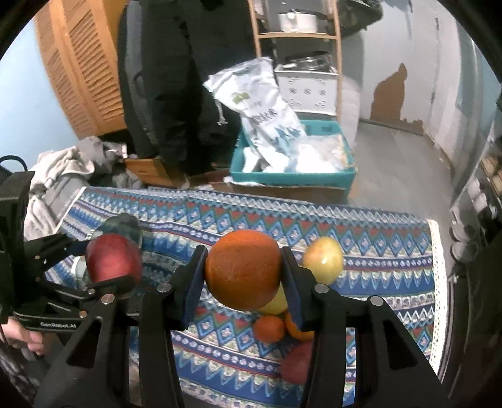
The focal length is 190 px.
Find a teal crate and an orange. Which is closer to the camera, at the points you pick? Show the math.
Teal crate: pixel (319, 128), depth ≈ 62.5 cm
Orange: pixel (243, 264), depth ≈ 9.4 cm
Compare the depths: 9.4 < 62.5
Closer to the camera: orange
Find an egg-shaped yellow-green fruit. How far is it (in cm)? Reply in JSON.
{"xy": [323, 257], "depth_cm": 27.0}
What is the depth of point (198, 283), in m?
0.091
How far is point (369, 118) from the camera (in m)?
1.229
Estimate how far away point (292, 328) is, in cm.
22.6
